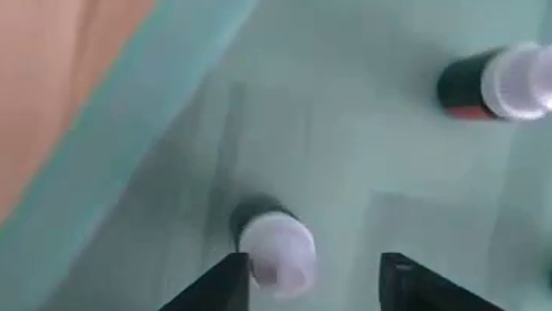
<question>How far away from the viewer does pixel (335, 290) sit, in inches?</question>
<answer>6.0 inches</answer>
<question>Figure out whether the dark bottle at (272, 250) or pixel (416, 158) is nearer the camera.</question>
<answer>the dark bottle at (272, 250)</answer>
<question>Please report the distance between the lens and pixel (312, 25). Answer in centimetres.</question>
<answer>14.7 centimetres</answer>
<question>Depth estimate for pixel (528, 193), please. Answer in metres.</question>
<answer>0.161 metres</answer>
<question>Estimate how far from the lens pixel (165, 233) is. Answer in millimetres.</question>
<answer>144 millimetres</answer>
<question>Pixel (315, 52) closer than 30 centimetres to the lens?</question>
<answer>yes</answer>
